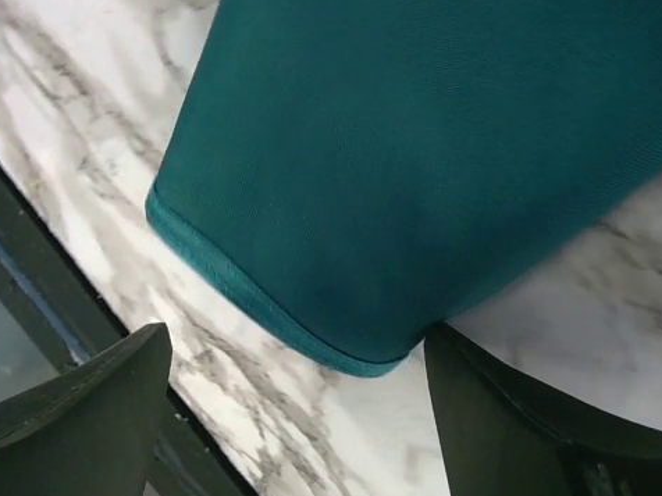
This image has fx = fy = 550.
Prompt: Distance of the spot at (404, 131) from camera < 5.8 inches?
Response: yes

Prompt: Depth to the spot at (237, 373), please.
Response: Seen from the camera, the spot at (237, 373) lies at a depth of 9.1 inches.

Prompt: whats closer to the camera the spot at (327, 471) or the spot at (46, 235)
Response: The spot at (327, 471) and the spot at (46, 235) differ in depth, and the closer of them is the spot at (327, 471).

Prompt: How much distance separates the camera from the spot at (390, 453)?
Response: The estimated depth of the spot at (390, 453) from the camera is 7.8 inches.

Prompt: what's the real distance the spot at (291, 436) to the spot at (327, 471)
Response: Between the spot at (291, 436) and the spot at (327, 471), the distance is 0.9 inches.

